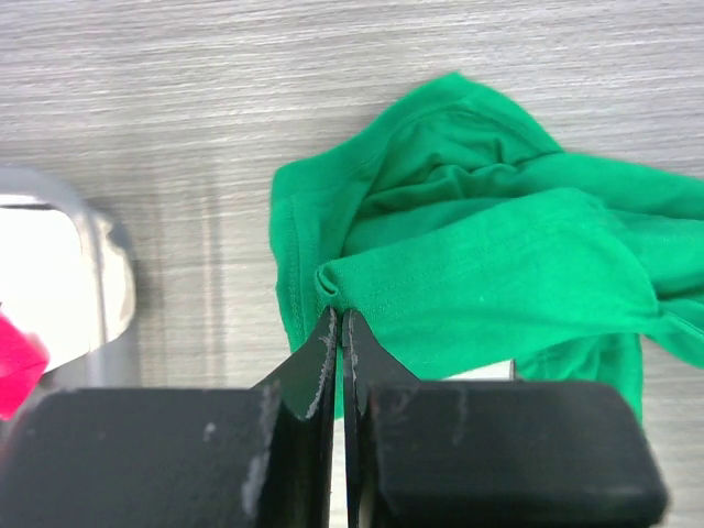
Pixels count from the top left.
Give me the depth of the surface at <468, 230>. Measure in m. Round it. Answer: approx. 0.18 meters
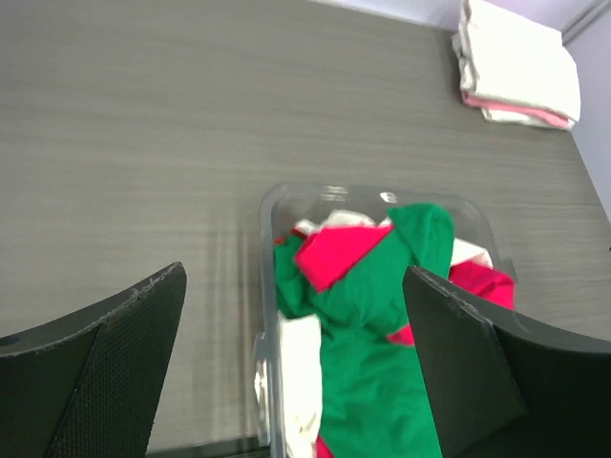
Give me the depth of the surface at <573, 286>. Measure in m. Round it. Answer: approx. 0.61 meters
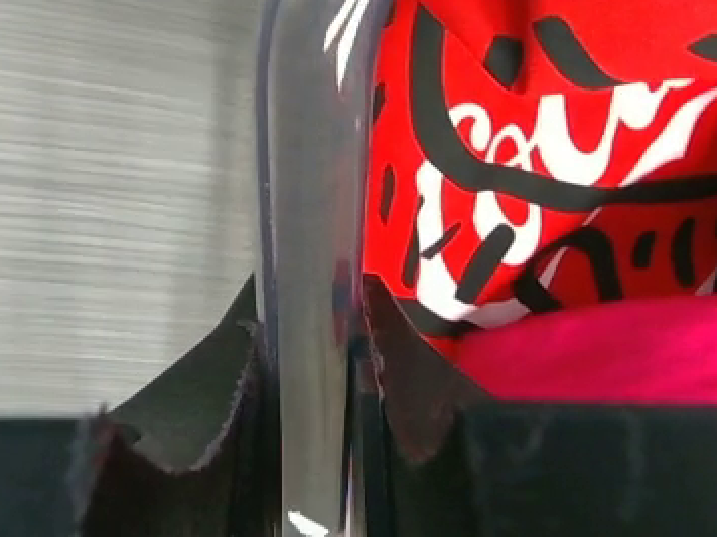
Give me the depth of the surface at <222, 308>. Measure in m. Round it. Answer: approx. 0.23 meters
